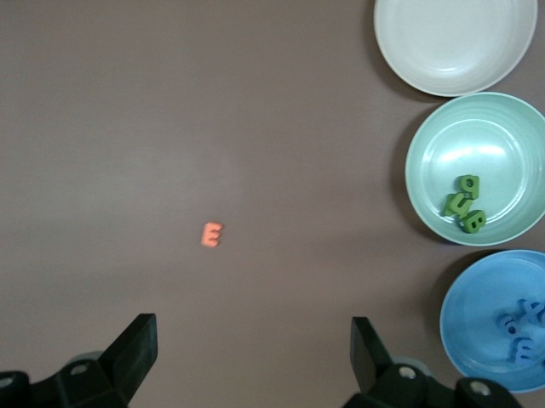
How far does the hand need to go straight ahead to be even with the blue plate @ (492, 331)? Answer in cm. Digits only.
28.3
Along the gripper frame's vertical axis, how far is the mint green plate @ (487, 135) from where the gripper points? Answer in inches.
up by 5.3
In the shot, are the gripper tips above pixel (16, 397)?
yes
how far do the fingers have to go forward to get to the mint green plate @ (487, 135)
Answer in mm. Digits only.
288
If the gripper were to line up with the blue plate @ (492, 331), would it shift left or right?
right
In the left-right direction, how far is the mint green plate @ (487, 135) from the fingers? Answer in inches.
right by 11.6
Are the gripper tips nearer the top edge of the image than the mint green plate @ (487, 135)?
no
